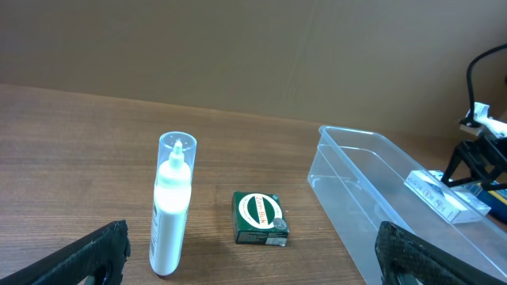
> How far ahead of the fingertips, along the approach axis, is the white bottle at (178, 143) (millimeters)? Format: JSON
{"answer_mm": 115}
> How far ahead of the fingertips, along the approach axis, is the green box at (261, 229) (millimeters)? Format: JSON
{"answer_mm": 154}
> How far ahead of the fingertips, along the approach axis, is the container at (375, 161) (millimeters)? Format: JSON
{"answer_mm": 317}
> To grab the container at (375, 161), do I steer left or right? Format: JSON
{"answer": "right"}
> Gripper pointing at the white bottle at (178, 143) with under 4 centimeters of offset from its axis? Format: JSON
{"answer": false}
